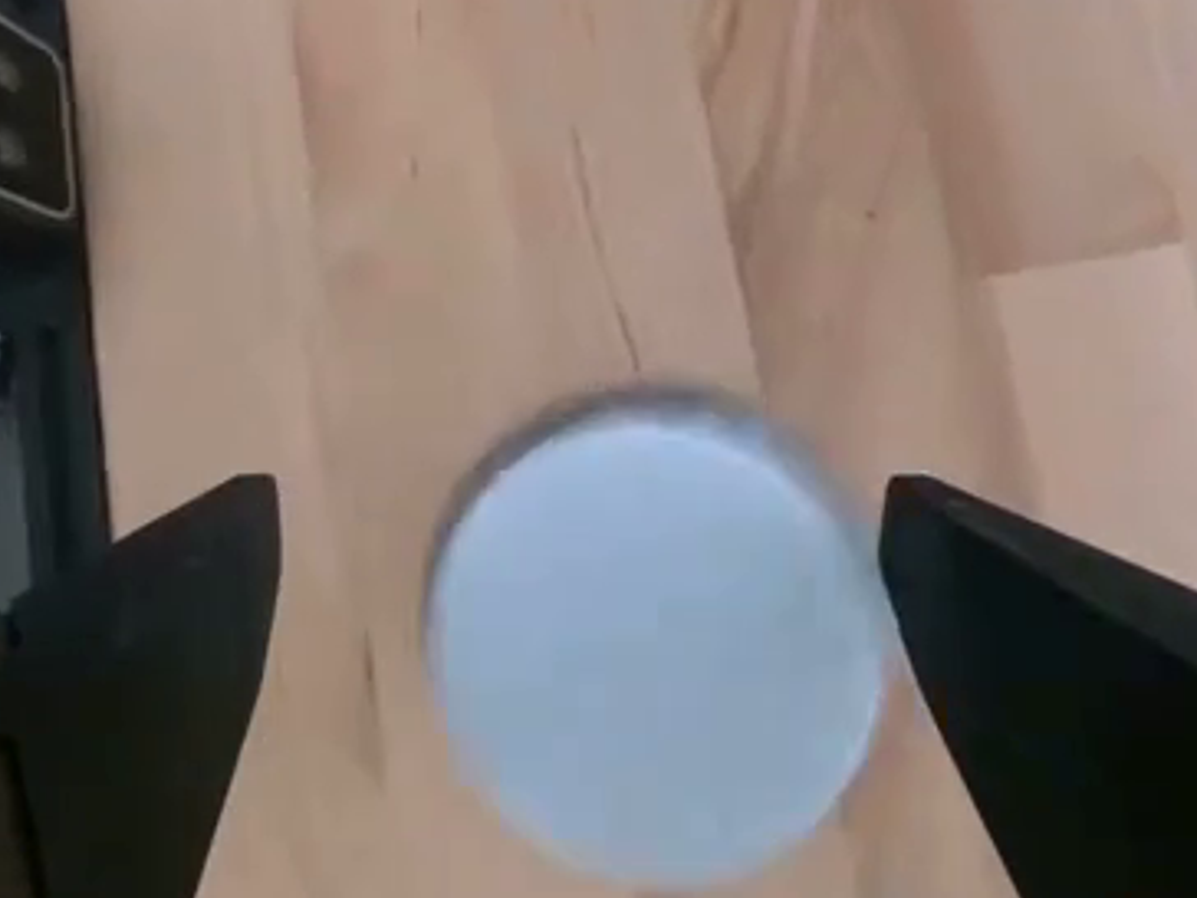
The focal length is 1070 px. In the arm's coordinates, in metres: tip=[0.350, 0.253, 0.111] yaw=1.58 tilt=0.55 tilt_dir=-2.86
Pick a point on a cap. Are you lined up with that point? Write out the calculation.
Cap: at (813, 689)
Where the gripper would land: (597, 514)
Error right in the image ~ 0.022 m
Error up in the image ~ -0.017 m
Image right, in the arm's axes = (cos(yaw), sin(yaw)) = (cos(1.58), sin(1.58)) = (-0.009, 1.000)
Image up, in the arm's axes = (-sin(yaw), cos(yaw)) = (-1.000, -0.009)
Move = error right * image right + error up * image up = 0.022 * (-0.009, 1.000) + (-0.017) * (-1.000, -0.009) = (0.017, 0.022) m
Target = tip + move = (0.350, 0.253) + (0.017, 0.022) = (0.367, 0.275) m
Distance to move = sqrt(0.017**2 + 0.022**2) = 0.028 m
Lined up (within 0.02 m)? 0.028 >= 0.02, so no
